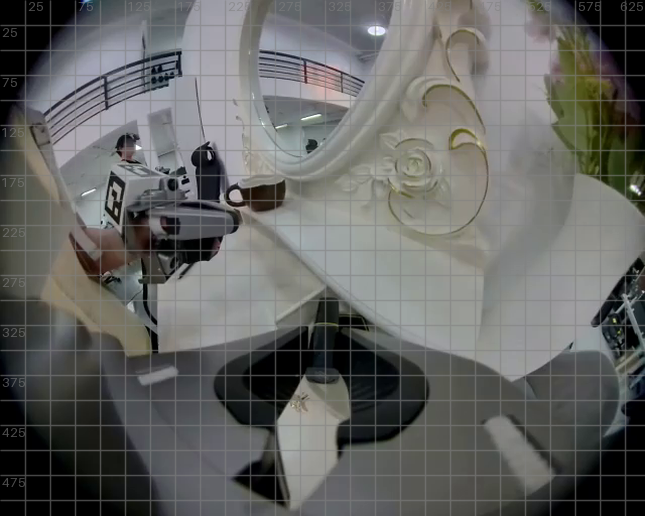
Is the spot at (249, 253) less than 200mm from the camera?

no

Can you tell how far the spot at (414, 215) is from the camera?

178mm from the camera.

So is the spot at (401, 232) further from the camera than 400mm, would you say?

no

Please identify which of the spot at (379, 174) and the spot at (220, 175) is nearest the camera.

It looks like the spot at (379, 174) is nearer.

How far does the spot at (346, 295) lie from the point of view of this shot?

Its depth is about 143mm.

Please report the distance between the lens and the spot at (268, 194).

It's about 284mm away.

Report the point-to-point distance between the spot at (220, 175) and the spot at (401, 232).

I get 1169mm.

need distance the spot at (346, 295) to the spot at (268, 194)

Close to 253mm.

